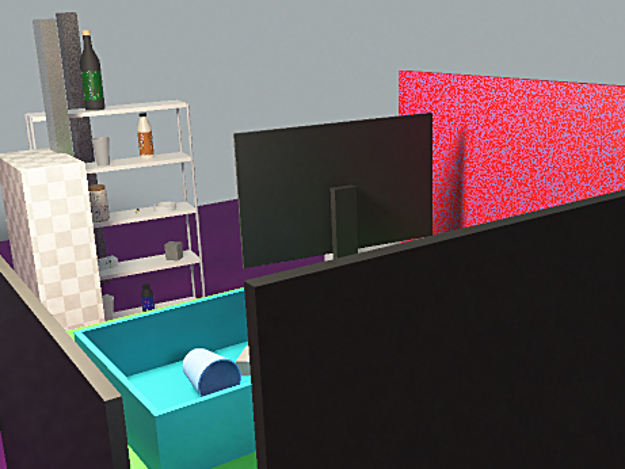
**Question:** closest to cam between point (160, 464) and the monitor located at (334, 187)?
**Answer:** point (160, 464)

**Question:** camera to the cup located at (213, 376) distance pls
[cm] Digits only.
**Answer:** 149

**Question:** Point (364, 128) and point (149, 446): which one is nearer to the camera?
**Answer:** point (149, 446)

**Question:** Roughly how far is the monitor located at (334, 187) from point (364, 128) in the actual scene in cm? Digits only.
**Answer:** 16

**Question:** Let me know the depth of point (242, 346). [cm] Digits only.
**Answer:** 166

